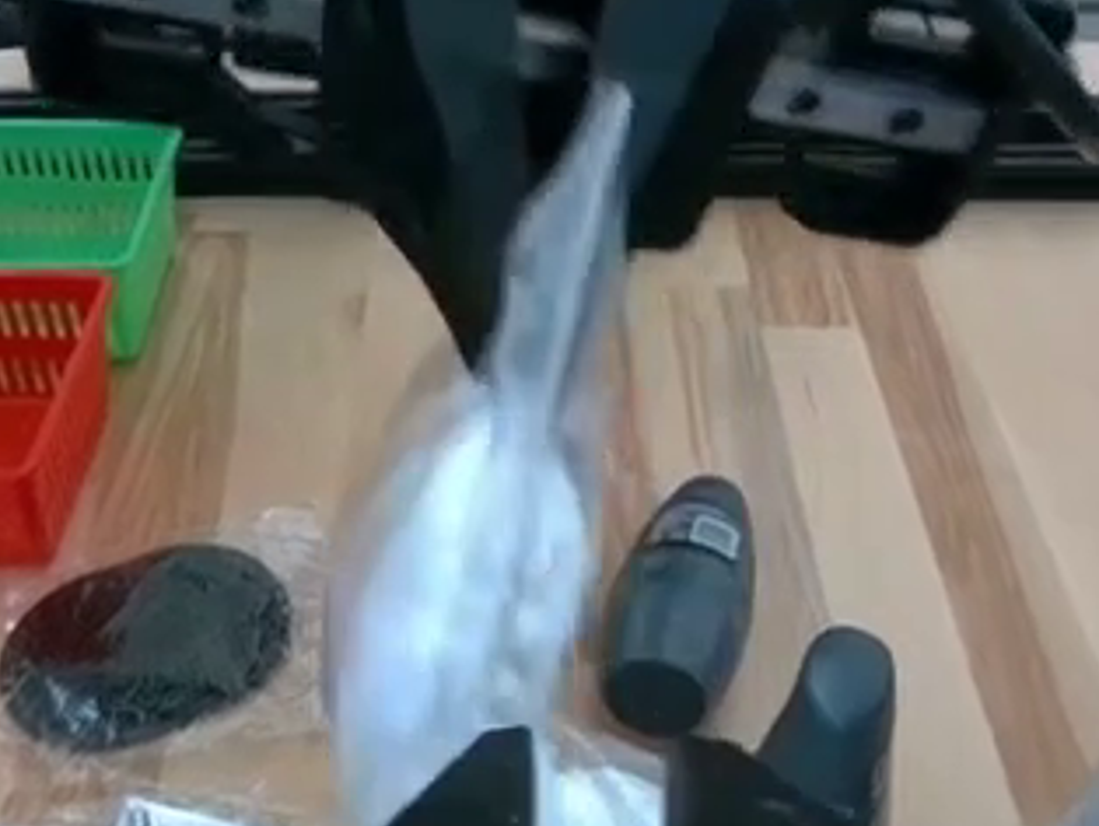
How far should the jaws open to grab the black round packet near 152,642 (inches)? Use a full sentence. The true width of the black round packet near 152,642 is 3.9 in.
